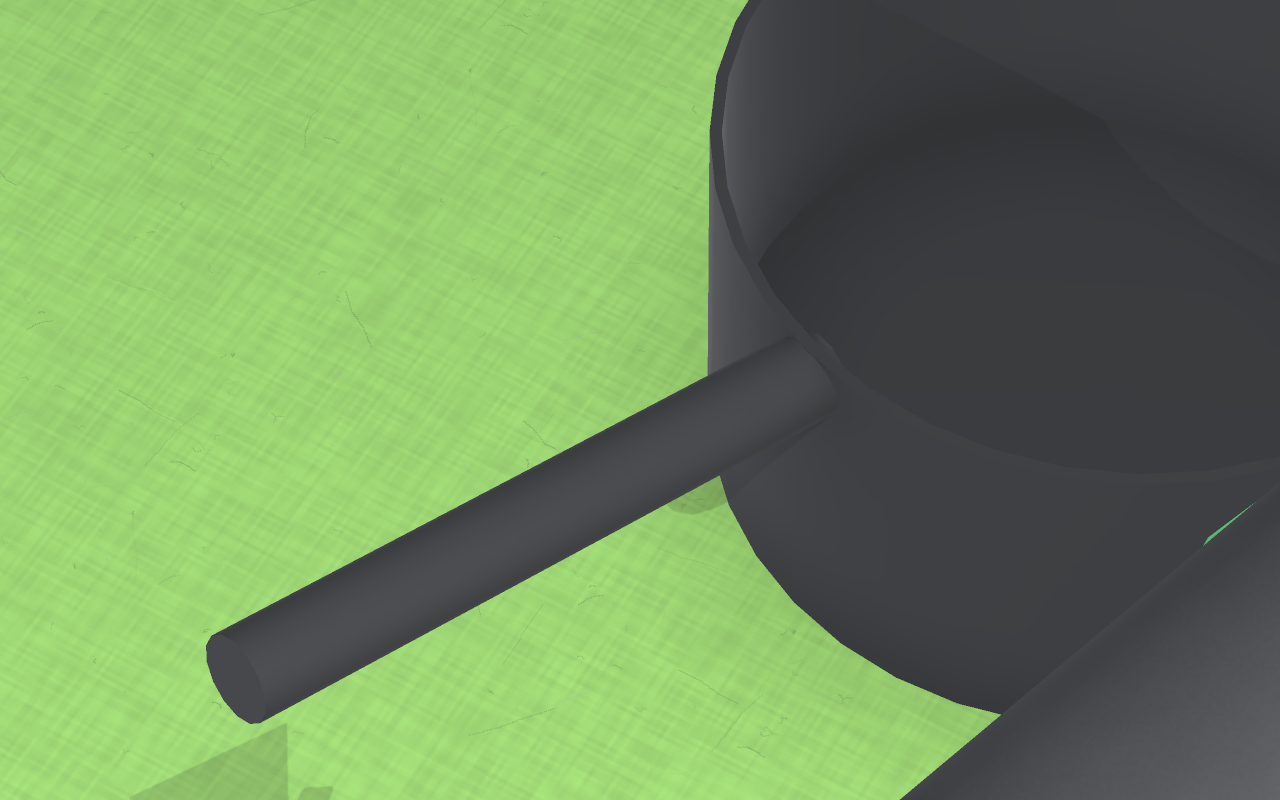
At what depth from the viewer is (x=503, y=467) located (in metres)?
1.242

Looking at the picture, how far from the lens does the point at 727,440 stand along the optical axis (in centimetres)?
110.8

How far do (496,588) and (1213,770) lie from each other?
284 millimetres

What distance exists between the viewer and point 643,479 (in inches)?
43.09

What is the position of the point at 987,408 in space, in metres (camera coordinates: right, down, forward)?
(0.091, 0.002, 1.250)

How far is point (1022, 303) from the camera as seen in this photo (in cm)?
127.0

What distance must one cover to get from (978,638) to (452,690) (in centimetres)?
13.4

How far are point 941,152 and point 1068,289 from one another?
0.183 ft

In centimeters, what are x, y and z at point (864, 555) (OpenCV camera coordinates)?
(5.5, 3.8, 117.2)

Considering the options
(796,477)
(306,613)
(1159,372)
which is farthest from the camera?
(1159,372)

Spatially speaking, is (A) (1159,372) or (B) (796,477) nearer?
(B) (796,477)

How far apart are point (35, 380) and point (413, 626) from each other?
22.8 centimetres

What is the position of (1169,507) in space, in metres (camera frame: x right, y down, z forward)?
(0.123, 0.025, 1.114)

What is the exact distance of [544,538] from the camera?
3.542 ft

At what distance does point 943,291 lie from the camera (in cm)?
127.1

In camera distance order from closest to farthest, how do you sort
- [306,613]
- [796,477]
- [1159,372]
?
[306,613], [796,477], [1159,372]

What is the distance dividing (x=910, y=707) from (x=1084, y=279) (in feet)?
0.460

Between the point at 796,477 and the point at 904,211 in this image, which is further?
the point at 904,211

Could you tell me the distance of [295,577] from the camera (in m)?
1.222

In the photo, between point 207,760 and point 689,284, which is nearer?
point 207,760

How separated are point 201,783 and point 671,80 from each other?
9.95 inches

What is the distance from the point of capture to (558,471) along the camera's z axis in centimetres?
108.7

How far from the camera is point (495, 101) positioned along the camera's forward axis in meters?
1.310
